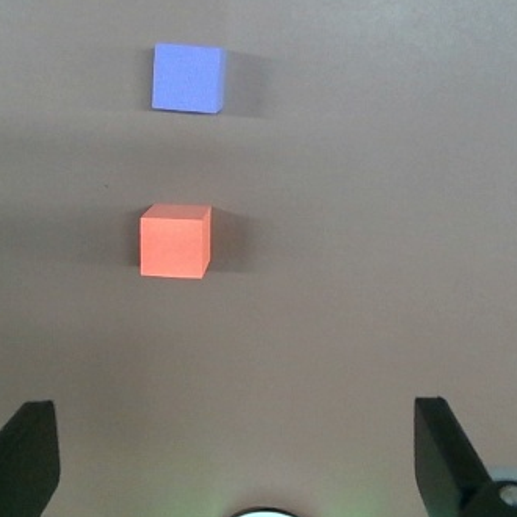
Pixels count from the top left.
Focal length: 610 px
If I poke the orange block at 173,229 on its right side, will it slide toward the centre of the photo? no
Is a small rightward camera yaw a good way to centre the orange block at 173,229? no
